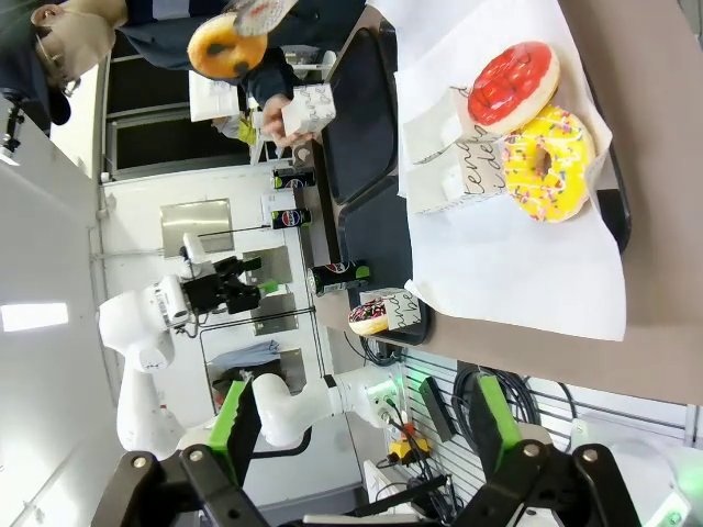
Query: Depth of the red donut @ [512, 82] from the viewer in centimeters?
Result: 26.6 cm
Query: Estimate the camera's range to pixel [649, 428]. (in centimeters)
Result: 34.8 cm
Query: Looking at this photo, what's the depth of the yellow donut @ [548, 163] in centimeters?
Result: 28.0 cm
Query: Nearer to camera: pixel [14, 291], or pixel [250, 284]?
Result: pixel [250, 284]
